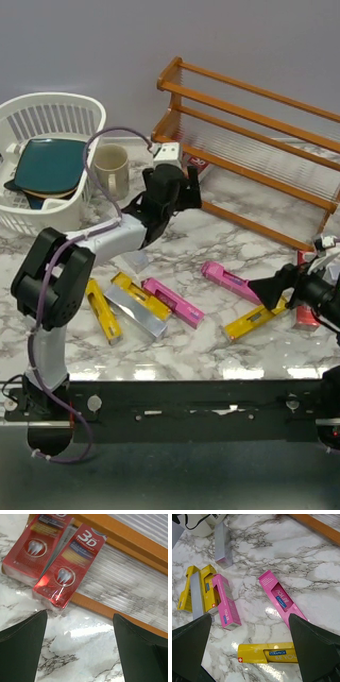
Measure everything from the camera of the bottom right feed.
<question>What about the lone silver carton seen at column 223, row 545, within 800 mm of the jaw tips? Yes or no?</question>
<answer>yes</answer>
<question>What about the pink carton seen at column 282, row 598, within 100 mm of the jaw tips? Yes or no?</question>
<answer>no</answer>
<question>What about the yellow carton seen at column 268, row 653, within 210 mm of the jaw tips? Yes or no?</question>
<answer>yes</answer>
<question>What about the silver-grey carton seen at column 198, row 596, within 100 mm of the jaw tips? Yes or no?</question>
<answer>no</answer>
